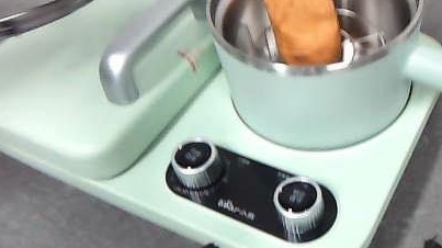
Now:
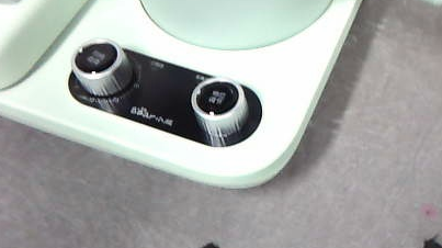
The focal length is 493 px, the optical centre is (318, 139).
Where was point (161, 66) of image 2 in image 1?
[248, 163]
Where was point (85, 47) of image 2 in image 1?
[184, 145]
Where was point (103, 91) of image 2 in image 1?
[195, 184]
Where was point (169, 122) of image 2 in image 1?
[251, 216]
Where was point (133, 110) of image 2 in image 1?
[220, 202]
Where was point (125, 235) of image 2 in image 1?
out of view
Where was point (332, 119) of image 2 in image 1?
[402, 218]
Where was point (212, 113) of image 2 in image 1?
[291, 210]
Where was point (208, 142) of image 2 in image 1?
[286, 237]
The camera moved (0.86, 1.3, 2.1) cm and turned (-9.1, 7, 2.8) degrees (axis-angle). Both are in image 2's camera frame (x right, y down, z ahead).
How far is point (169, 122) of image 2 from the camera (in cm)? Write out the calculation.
In image 1: (251, 216)
Lens distortion: small
Corrected for the turn = (251, 216) rotated by (9.1, -7, -2.8) degrees = (191, 143)
Shift in x = 191 - 169 = 22 px
Pixels from centre = 191 - 318 = -127 px
Depth = (focal length × move right - pixels from centre × move ahead) / shift = (493 × 0.86 - (-127) × 2.1) / 22 = (423.98 - (-266.7)) / 22 = 690.68 / 22 = 31.4 cm
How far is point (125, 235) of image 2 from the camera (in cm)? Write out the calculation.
In image 1: out of view, so can't triangulate
Depth ≈ 34.0 cm
